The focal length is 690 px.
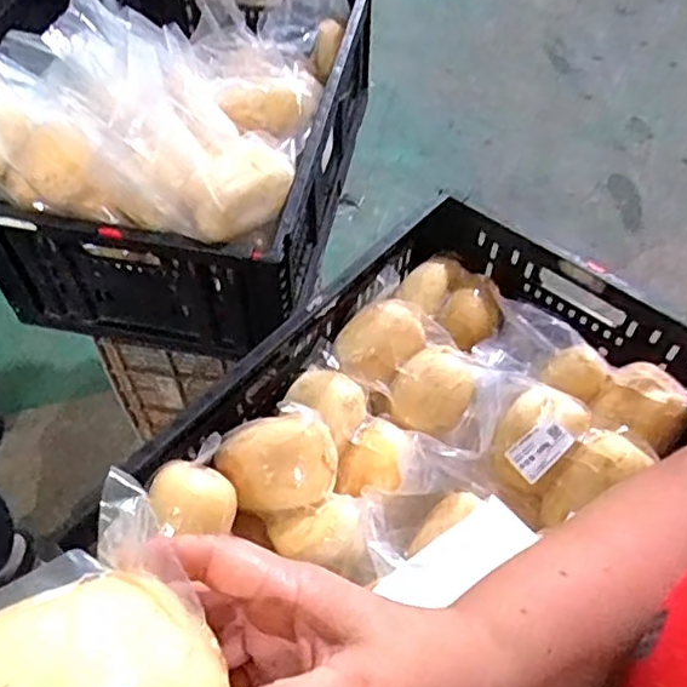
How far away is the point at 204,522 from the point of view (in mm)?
597

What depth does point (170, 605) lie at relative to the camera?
24.5cm

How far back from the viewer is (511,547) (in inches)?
24.70

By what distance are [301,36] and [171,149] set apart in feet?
1.423

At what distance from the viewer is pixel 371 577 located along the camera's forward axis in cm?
64.5

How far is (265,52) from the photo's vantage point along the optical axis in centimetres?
93.5

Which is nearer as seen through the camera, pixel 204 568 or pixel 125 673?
pixel 125 673

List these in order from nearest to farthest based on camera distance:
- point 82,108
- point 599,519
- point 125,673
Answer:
1. point 125,673
2. point 599,519
3. point 82,108

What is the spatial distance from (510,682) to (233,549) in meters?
0.119

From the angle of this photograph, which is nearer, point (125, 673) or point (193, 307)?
point (125, 673)

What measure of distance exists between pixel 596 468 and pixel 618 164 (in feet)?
5.226

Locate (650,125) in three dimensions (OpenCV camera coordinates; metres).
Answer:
(0.888, -0.632, 2.070)

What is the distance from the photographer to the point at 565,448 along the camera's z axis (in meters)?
0.660

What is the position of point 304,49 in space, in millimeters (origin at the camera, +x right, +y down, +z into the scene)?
(-60, -445, 1052)

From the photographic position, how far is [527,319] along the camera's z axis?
77.6cm

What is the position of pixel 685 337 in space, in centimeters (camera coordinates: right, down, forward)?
(34.4, -0.5, 71.3)

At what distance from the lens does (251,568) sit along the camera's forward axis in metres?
0.264

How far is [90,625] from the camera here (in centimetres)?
21.5

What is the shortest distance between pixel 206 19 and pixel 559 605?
3.164ft

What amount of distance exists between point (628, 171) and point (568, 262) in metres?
1.407

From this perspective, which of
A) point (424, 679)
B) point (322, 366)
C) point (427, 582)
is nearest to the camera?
point (424, 679)

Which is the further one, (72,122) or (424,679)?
(72,122)

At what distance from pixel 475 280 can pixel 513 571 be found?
0.541 m
